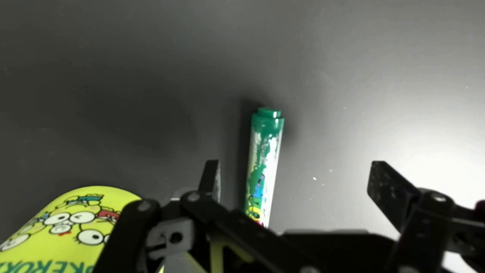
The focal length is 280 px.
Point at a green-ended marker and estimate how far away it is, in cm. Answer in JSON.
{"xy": [266, 120], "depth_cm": 16.2}
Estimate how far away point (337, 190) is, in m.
0.202
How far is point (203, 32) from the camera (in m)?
0.163
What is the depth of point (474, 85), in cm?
19.6
